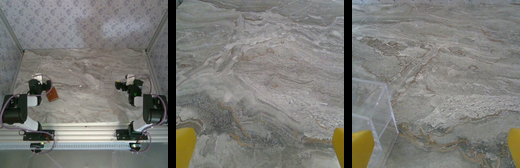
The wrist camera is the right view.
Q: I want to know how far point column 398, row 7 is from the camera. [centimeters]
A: 40.9 cm.
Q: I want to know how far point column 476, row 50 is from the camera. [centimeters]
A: 24.9 cm.
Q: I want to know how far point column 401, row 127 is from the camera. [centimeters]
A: 16.8 cm.
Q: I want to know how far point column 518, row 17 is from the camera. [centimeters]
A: 31.0 cm.
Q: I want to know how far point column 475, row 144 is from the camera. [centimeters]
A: 14.7 cm.
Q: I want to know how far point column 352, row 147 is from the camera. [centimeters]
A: 7.5 cm.
